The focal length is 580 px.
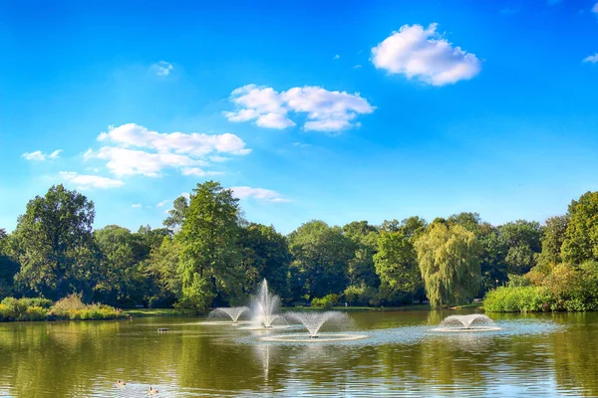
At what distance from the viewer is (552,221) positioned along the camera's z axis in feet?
216

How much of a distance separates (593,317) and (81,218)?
55009 mm

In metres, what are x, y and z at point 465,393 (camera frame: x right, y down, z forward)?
(3.94, 4.59, 13.66)

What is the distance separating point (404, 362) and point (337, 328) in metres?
17.4

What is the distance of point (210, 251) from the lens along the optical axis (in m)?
64.8

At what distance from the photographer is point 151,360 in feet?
72.0

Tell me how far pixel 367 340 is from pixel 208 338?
9060mm

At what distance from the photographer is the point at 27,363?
21719 mm

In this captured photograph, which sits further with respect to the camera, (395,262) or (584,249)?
(395,262)

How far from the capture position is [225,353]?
23609 mm

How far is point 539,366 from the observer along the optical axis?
17.4 metres

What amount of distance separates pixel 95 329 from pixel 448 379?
1235 inches

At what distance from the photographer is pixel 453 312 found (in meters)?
53.0

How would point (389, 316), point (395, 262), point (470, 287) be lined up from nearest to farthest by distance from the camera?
1. point (389, 316)
2. point (470, 287)
3. point (395, 262)

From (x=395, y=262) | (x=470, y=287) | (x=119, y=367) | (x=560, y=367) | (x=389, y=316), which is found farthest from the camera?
(x=395, y=262)

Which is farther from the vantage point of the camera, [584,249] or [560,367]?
[584,249]

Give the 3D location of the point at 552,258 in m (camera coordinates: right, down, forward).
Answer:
(27.71, 6.48, 63.31)

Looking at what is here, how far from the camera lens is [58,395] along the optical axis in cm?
1506

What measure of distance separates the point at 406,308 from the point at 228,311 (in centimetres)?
2208

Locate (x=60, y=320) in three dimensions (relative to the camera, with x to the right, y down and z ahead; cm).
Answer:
(-2174, 1112, 5278)

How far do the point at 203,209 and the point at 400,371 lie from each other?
50.6 metres

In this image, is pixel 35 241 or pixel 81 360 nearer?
pixel 81 360

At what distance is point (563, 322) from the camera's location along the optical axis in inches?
1383
